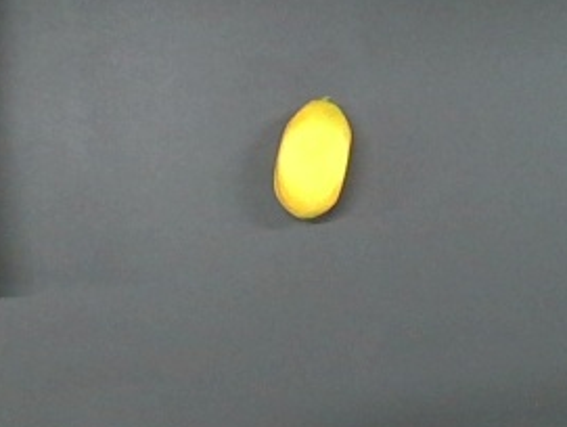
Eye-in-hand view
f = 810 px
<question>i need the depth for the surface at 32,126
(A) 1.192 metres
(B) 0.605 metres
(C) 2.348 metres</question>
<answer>(B) 0.605 metres</answer>
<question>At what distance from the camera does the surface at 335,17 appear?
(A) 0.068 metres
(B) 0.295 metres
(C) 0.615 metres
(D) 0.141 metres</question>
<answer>(C) 0.615 metres</answer>
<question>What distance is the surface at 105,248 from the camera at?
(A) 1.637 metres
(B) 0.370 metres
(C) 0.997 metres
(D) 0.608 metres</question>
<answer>(D) 0.608 metres</answer>
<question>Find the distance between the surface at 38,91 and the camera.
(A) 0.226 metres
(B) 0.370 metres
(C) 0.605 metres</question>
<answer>(C) 0.605 metres</answer>
